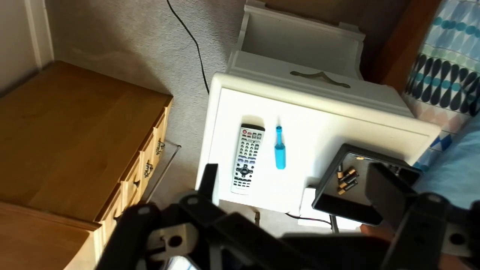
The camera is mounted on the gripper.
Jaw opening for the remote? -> 4.6 cm
